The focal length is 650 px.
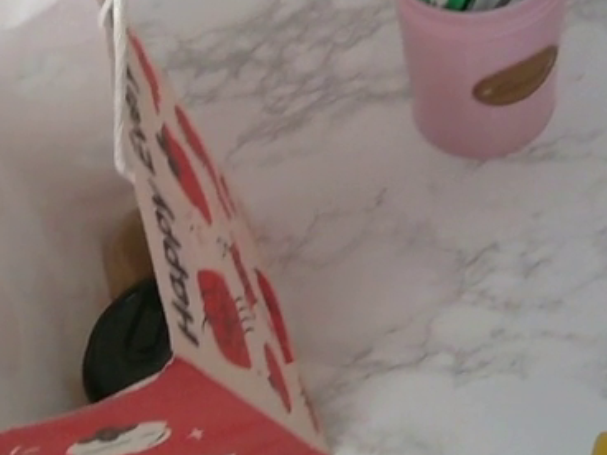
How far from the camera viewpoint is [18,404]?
0.304 meters

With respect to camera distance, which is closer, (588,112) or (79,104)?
(79,104)

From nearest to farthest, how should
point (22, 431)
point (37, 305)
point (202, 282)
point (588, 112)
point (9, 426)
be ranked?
point (22, 431) < point (202, 282) < point (9, 426) < point (37, 305) < point (588, 112)

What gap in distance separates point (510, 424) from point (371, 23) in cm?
34.9

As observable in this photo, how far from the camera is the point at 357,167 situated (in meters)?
0.513

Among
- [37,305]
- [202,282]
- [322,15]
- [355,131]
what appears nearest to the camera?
[202,282]

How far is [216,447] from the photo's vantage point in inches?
11.86

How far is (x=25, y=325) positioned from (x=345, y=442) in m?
0.214

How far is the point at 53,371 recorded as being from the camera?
348mm

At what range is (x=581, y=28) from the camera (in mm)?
513

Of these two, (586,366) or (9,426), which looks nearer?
(9,426)

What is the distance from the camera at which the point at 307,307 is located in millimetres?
473

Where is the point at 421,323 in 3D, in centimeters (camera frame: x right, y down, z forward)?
(8.0, 6.6, 44.7)

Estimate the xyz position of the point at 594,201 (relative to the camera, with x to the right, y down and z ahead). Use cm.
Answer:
(20.1, -1.8, 45.2)

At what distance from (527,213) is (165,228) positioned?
303mm

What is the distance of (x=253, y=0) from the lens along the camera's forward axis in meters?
0.620

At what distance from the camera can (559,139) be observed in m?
0.479

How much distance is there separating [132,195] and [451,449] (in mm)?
278

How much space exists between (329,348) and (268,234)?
0.342 ft

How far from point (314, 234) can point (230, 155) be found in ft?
0.361

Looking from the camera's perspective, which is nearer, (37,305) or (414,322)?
(37,305)

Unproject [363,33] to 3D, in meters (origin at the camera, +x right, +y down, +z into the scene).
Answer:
(0.053, -0.170, 0.568)

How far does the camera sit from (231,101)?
574 millimetres
